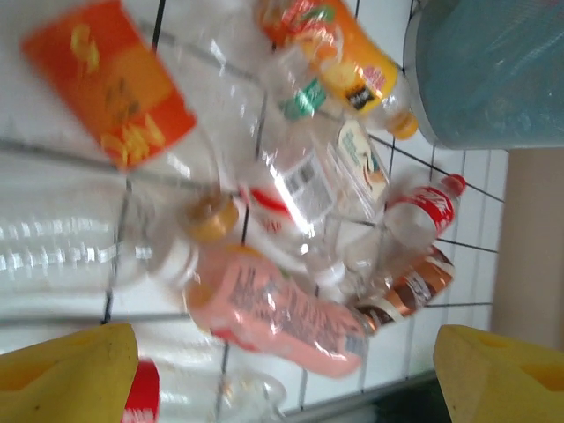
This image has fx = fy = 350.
am i right that the pink-labelled bottle seen at (273,313) is further from camera than the orange-labelled bottle seen at (110,84)
Write 1 for yes and 0 for no.

1

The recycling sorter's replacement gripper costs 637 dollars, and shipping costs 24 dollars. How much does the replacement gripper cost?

637 dollars

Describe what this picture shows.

Several plastic drink bottles lie scattered on a white tiled surface beside a teal container, with yellow gripper fingers at the lower edges.

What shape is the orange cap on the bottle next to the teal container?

The cap is round.

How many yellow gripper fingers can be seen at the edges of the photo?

There are two yellow gripper fingers.

What's the camera depth reading for the point at (353,367)? Reply in plain English.

The camera depth at the point at (353,367) is 0.300 meters.

